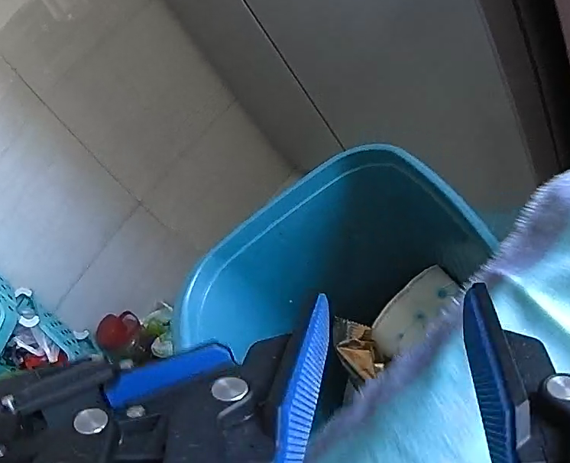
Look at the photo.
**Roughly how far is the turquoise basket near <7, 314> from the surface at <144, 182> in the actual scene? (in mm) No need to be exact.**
570 mm

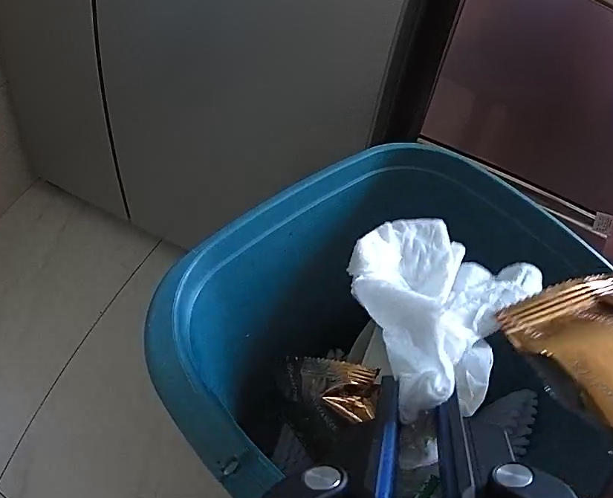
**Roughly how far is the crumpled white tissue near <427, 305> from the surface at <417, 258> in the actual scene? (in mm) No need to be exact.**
27 mm

